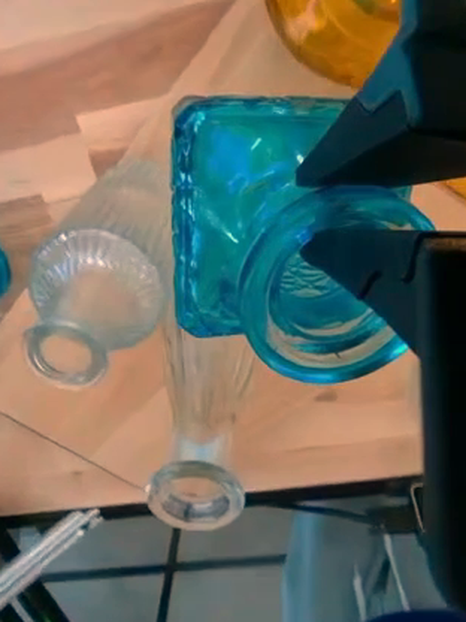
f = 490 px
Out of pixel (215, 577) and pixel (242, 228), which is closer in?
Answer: pixel (242, 228)
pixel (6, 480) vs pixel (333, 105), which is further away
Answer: pixel (6, 480)
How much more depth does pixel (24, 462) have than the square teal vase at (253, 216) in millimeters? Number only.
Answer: 350
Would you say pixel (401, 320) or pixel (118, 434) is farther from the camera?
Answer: pixel (118, 434)
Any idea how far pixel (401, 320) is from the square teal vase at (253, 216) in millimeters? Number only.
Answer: 61
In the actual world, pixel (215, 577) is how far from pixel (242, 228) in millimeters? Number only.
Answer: 2386
